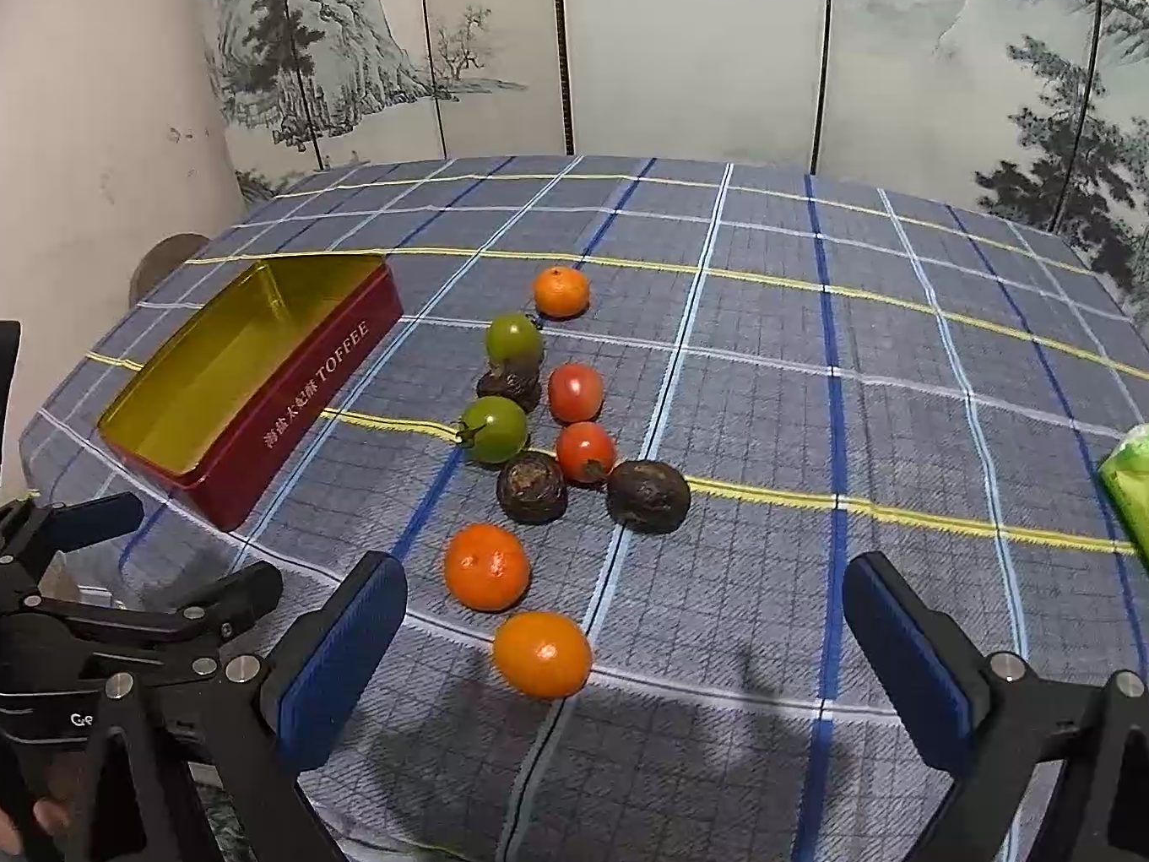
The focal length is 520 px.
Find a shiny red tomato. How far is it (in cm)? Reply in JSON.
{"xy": [573, 387], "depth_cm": 28.2}
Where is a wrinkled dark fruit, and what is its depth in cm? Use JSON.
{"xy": [648, 494], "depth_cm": 22.4}
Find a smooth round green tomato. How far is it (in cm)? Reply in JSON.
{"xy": [493, 429], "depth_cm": 25.6}
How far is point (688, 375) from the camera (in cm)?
32.5
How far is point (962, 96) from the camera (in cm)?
63.7
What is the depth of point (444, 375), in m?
0.331
